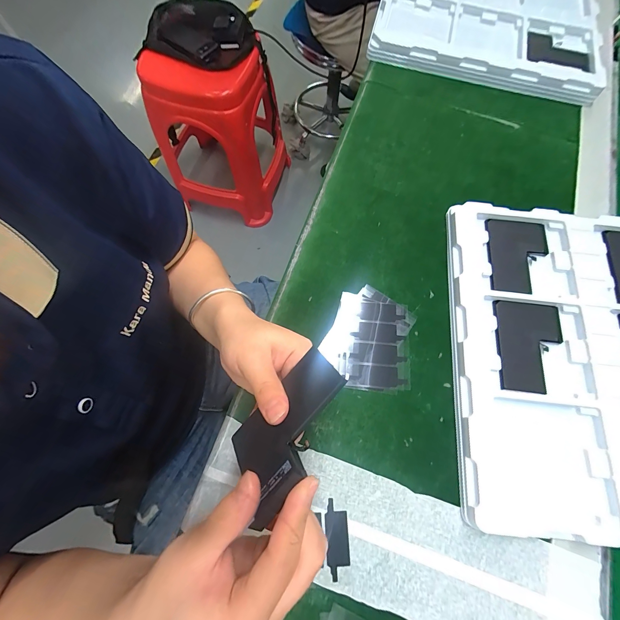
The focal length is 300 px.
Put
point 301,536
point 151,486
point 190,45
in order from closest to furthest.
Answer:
1. point 301,536
2. point 151,486
3. point 190,45

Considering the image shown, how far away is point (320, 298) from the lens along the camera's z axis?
1.026 feet

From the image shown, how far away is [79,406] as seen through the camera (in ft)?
0.77

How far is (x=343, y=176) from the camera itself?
1.193ft

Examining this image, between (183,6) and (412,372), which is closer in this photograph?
(412,372)

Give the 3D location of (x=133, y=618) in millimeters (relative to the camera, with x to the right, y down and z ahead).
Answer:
(-94, 164, 158)

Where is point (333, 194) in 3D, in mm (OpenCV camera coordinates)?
(28, -137, 353)

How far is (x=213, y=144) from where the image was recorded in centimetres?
121.2

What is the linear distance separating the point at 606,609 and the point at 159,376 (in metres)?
0.43

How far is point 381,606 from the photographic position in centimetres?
23.4

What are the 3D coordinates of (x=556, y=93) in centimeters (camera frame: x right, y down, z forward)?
(34.5, -30.2, 41.5)

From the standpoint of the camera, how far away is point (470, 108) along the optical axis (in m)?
0.41

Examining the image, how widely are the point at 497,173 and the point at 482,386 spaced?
0.27 metres

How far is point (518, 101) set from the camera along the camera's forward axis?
41.9cm

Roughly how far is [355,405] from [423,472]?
0.269 ft

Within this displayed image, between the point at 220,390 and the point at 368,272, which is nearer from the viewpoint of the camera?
the point at 368,272

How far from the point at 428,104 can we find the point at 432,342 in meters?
0.34

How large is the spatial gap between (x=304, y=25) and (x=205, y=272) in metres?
1.00

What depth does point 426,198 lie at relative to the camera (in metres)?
0.36

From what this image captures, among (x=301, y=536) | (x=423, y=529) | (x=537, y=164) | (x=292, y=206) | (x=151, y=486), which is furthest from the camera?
(x=292, y=206)

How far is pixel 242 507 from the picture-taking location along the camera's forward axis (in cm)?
16.2

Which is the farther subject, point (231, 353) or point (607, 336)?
point (607, 336)

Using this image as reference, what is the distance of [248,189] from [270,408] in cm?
100.3
